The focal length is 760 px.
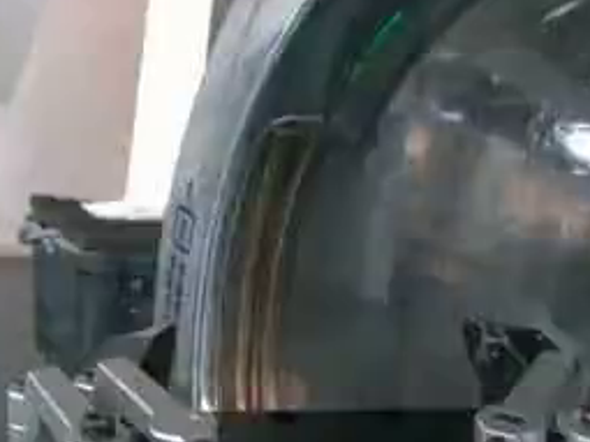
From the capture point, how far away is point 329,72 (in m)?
0.340

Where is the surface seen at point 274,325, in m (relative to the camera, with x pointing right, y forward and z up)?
(-0.011, 0.388, -0.052)

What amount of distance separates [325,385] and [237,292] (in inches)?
2.85

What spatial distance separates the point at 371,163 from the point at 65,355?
147.1 cm

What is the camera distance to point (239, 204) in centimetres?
35.6

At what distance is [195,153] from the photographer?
379 mm

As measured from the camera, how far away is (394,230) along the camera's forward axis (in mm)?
394

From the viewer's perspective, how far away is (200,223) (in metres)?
0.370

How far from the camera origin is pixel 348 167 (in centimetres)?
37.7

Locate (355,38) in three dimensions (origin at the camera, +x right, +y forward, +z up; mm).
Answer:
(27, 333, 82)

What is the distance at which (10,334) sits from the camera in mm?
2188

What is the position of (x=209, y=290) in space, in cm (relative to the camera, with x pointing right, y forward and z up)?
(-4.1, 36.8, -3.3)

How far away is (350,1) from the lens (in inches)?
12.41

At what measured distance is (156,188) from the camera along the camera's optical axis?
2215mm
